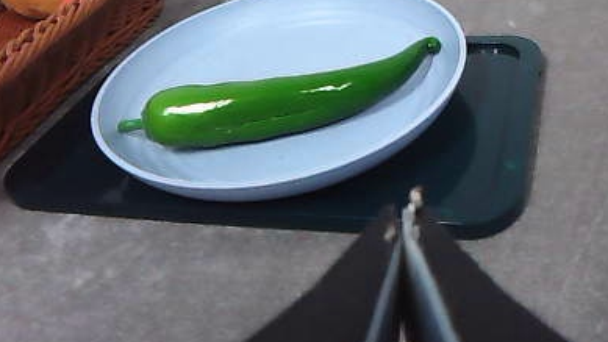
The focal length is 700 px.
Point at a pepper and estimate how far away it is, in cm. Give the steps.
Position in the image: (228, 113)
Edges: (121, 132), (410, 75)
Apparent size = √((410 − 121)² + (132 − 75)²) = 295 px
Real size ≈ 15.4 cm
Depth = focal length × real size ÷ apparent size = 700 × 15.4 ÷ 295 = 36.5 cm
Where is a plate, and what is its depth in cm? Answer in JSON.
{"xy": [333, 24], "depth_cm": 45.8}
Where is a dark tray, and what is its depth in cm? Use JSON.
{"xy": [472, 160], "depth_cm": 33.7}
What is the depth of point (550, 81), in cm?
39.1
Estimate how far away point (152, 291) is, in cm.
29.6
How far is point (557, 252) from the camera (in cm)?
28.5
